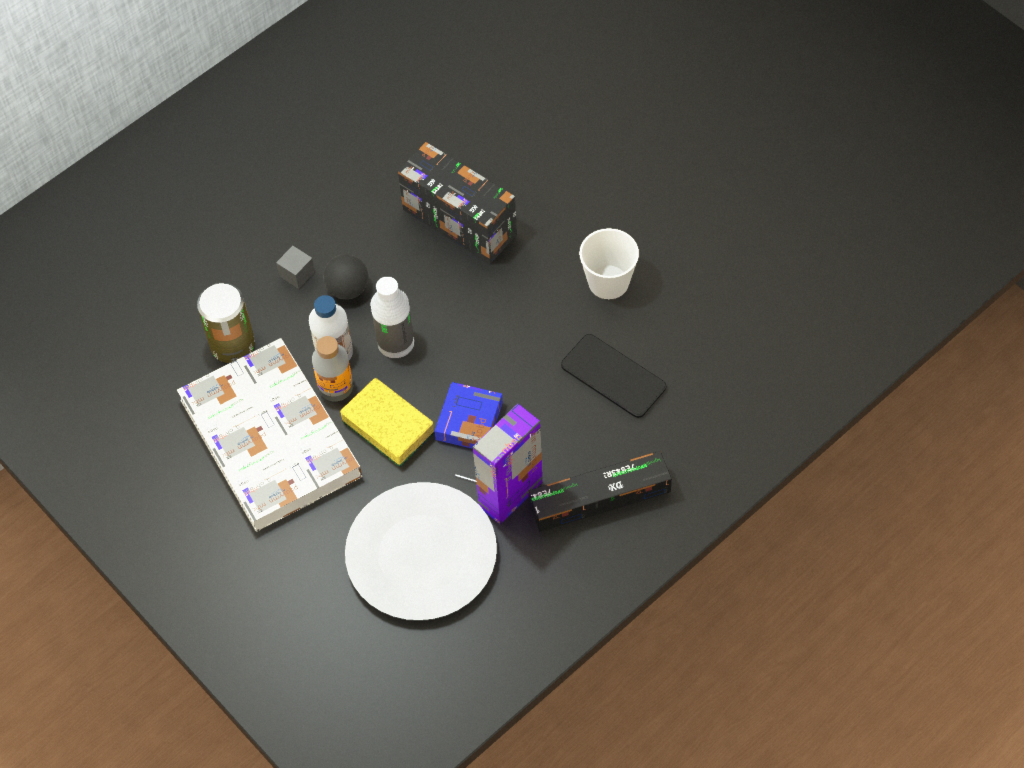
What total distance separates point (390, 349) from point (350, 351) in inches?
2.35

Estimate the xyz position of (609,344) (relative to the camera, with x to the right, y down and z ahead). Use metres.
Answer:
(0.142, -0.057, 2.974)

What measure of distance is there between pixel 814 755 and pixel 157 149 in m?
1.417

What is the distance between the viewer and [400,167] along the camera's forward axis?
314.5 cm

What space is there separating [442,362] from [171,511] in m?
0.443

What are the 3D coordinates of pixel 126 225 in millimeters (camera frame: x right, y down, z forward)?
(-586, -241, 3108)

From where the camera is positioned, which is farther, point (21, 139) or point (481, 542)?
point (21, 139)

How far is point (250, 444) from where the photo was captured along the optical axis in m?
2.874

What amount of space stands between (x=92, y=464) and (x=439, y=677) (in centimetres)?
59.8

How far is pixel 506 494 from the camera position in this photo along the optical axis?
278.0 cm

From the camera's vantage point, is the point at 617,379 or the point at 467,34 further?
the point at 467,34

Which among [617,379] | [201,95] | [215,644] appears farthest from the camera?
[201,95]

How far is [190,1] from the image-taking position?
311.1 centimetres

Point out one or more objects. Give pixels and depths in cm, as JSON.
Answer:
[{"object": "phone", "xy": [613, 375], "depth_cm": 293.8}, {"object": "bottle", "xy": [392, 319], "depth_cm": 288.3}]

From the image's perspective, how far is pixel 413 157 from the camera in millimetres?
3029

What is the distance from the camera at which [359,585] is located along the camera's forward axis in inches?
109.36

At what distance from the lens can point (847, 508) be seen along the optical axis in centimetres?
349.8

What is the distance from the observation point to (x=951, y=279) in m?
3.011
